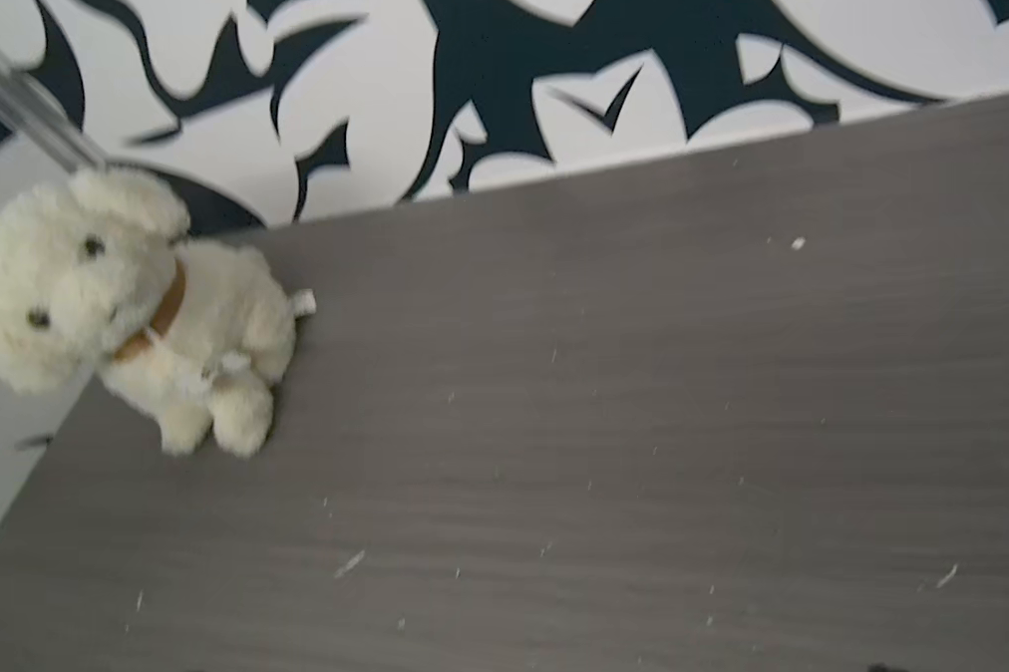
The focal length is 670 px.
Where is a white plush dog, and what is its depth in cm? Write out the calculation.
Location: (117, 318)
Edge pixels: (103, 383), (178, 197)
Span in pixels = √((178 − 103)² + (383 − 197)²) = 201 px
Real span ≈ 14.1 cm
Distance = focal length × real span / span in pixels = 670 × 14.1 / 201 = 47.0 cm
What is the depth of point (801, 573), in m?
0.335
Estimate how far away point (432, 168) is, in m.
0.684
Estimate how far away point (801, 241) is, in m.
0.460
